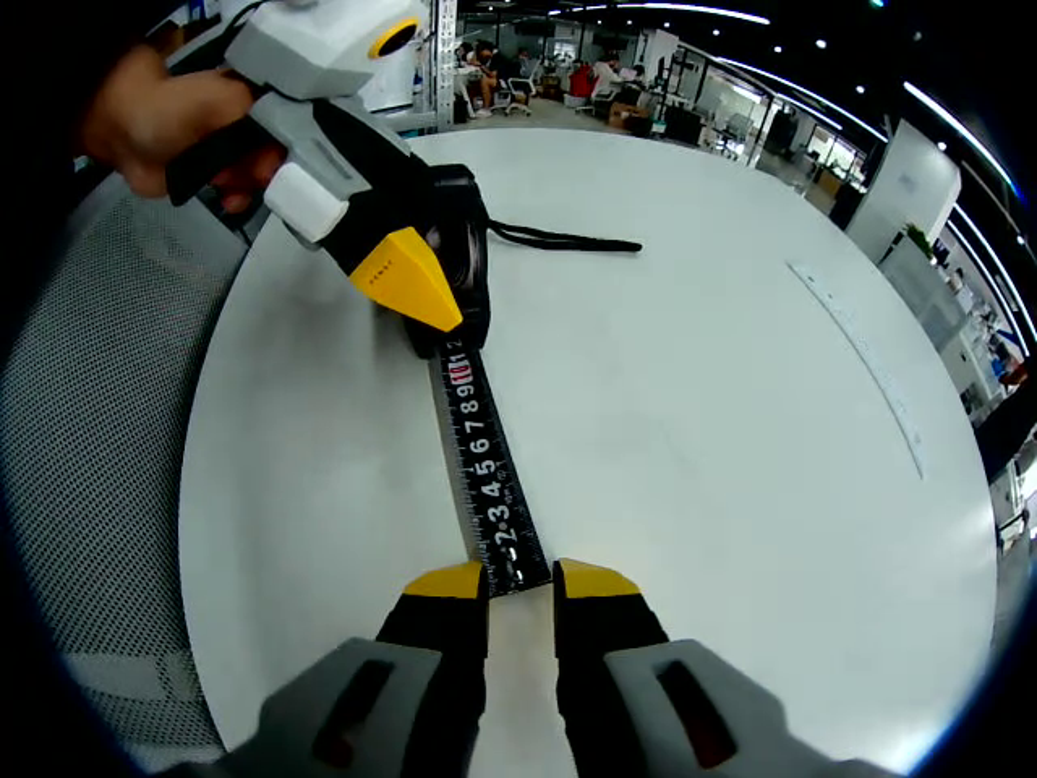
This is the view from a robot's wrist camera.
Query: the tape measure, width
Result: 2.5 cm.
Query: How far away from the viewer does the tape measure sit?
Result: 12.7 cm.
